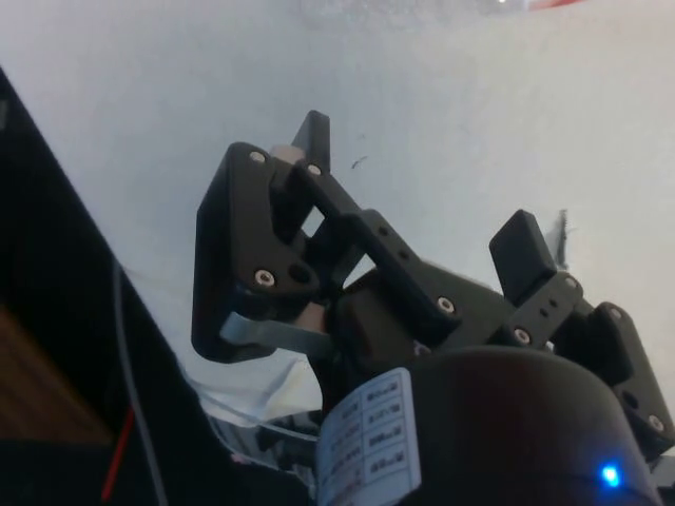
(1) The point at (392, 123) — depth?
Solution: Close to 43 cm.
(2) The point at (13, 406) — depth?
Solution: I'd estimate 92 cm.
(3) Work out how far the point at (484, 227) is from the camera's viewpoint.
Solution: Approximately 49 cm.
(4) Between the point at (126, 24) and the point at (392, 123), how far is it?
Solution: Just about 18 cm.
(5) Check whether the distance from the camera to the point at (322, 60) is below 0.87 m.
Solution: Yes
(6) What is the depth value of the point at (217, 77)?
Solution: 41 cm, roughly.
